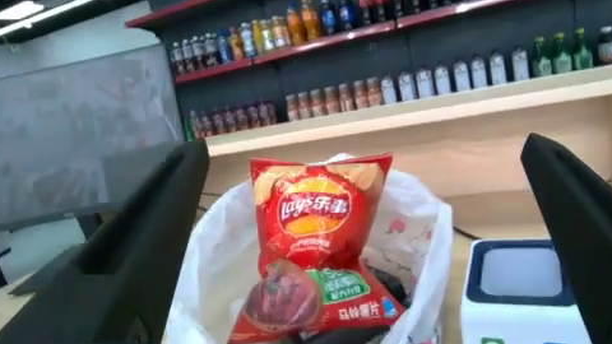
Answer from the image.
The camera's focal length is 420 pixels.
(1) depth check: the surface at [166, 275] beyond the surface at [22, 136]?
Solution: No
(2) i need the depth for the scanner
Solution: 302 millimetres
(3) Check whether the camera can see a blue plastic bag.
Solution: No
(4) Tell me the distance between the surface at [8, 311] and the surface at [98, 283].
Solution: 811 millimetres
